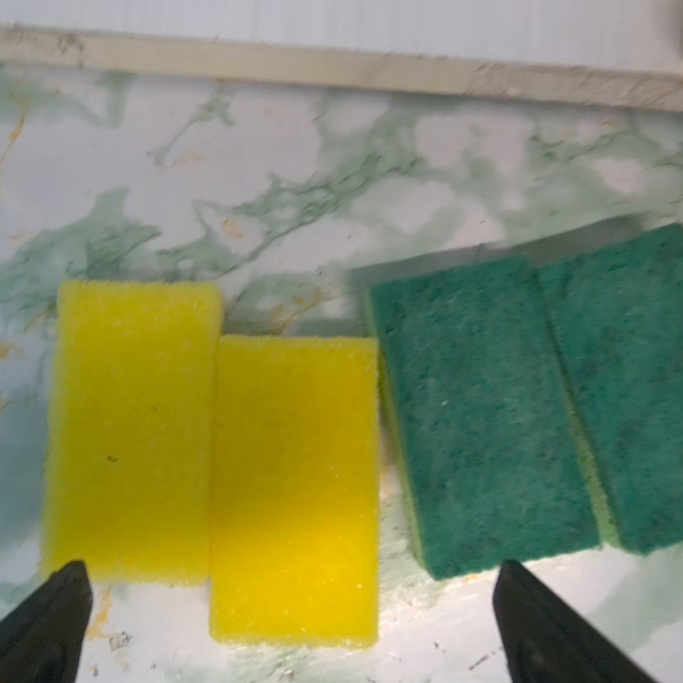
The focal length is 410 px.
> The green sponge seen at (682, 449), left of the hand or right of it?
right
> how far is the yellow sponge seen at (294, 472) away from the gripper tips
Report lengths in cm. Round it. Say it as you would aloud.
eight centimetres
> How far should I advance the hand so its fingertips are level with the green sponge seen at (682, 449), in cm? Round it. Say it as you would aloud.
seven centimetres
